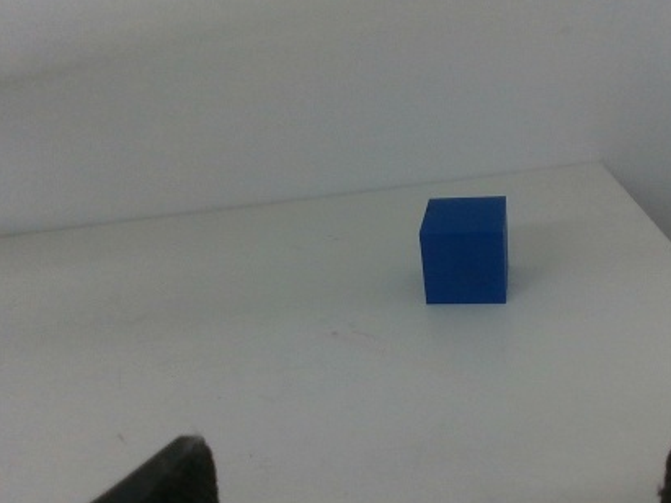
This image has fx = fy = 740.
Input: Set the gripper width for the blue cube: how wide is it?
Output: Approx. 50 millimetres.
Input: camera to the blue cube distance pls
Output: Approx. 431 millimetres.
